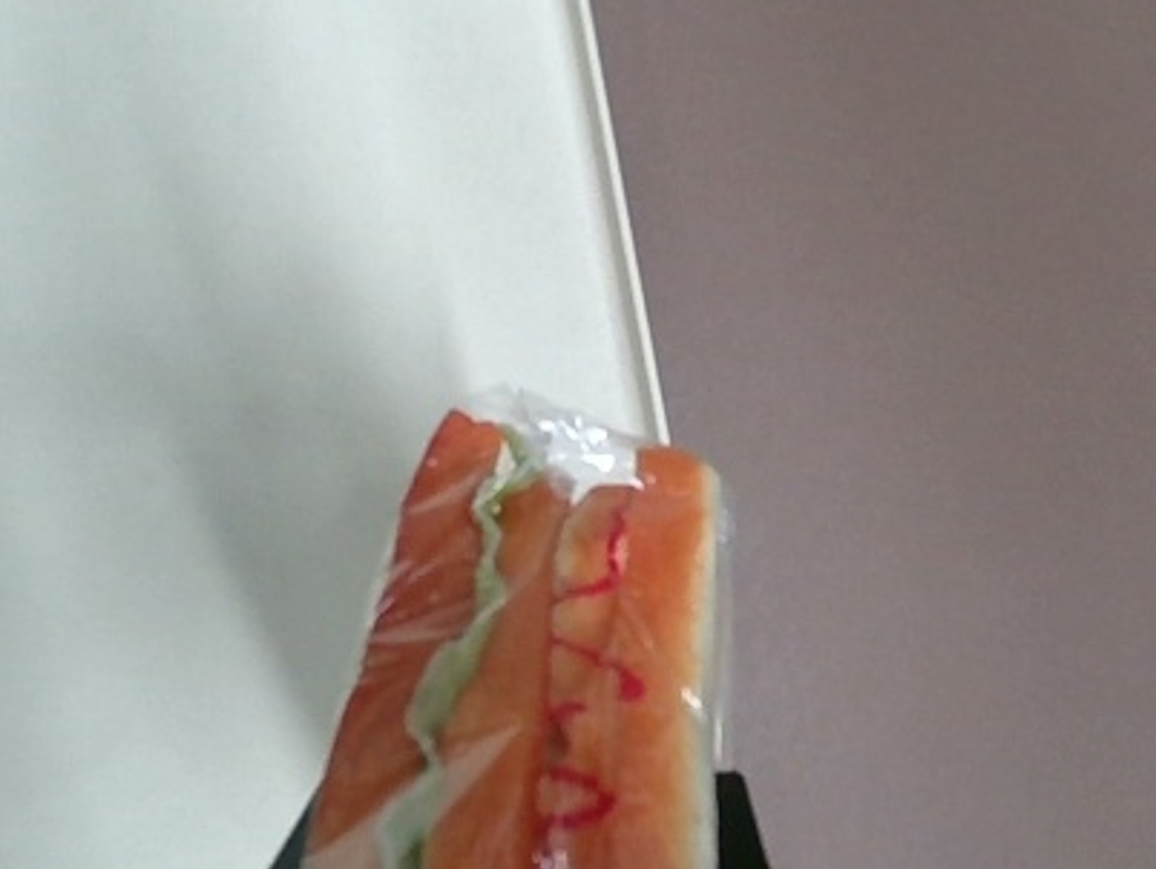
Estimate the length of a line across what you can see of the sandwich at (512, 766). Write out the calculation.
True size: about 4.7 cm
Endpoints: (331, 758), (713, 775)
Size in pixels = sqrt((713 - 331)^2 + (775 - 758)^2) = 382 px
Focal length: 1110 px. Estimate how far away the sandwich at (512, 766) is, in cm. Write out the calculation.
Depth = focal length * true size / size in pixels = 1110 * 4.7 / 382 = 13.7 cm
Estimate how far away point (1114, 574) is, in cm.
38.4
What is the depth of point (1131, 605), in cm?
38.5
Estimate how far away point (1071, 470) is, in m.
0.38
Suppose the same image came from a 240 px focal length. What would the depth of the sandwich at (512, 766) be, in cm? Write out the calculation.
Depth = focal length * true size / size in pixels = 240 * 4.7 / 382 = 3.0 cm
